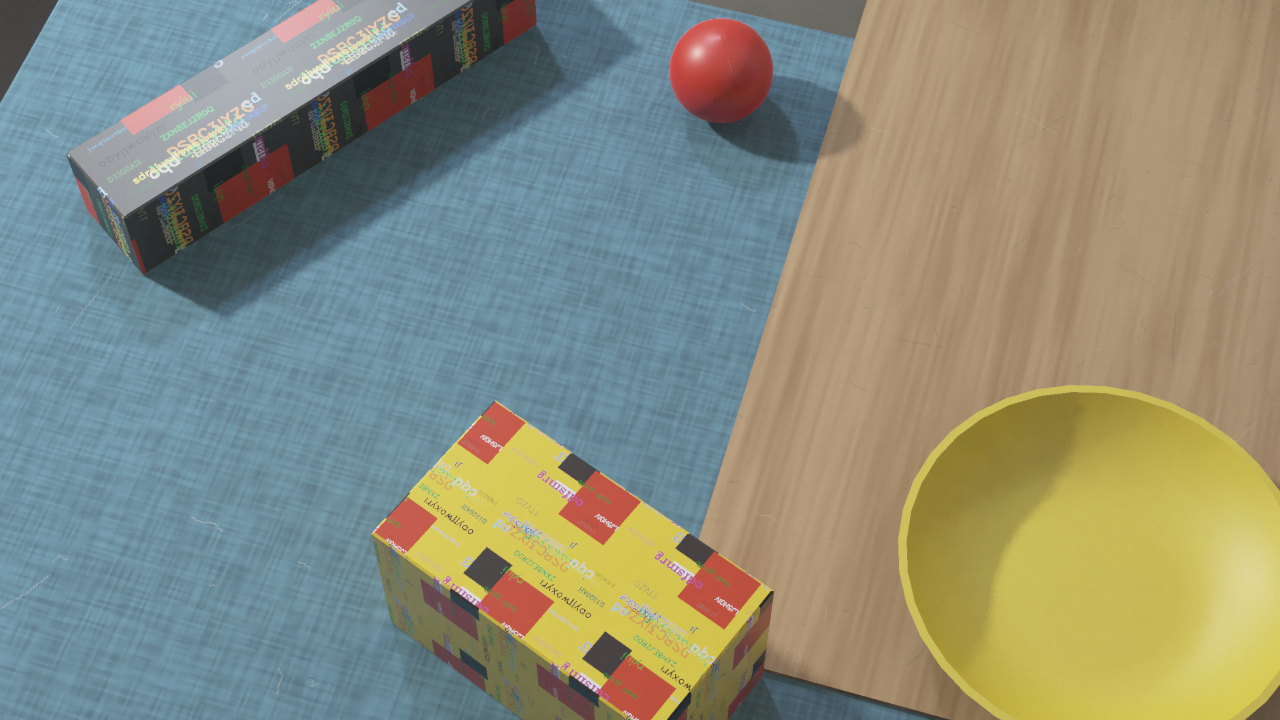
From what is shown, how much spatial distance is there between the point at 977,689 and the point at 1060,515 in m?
0.09

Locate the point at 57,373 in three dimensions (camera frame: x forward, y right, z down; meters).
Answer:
(0.846, -0.228, 0.005)

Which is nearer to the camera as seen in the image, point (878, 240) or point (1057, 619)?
point (1057, 619)

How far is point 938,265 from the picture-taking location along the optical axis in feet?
2.86

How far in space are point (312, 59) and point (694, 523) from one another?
0.811ft

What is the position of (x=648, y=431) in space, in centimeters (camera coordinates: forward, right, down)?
(83.4, 0.3, 2.8)

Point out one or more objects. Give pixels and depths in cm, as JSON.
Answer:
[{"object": "bowl", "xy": [1096, 561], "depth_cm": 79.9}, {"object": "ball", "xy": [721, 70], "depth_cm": 87.7}]

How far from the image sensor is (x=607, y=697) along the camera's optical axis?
0.70 metres

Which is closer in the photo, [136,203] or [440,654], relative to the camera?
[440,654]

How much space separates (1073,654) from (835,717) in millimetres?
89

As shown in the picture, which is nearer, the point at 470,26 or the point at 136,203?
the point at 136,203

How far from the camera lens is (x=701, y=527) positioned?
2.666 ft

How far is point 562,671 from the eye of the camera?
704mm

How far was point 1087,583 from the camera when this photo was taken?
2.605 feet

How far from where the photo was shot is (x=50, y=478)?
82.2cm

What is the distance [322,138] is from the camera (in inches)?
34.97

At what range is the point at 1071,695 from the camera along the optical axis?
770mm

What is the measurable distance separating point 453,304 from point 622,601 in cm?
19.2
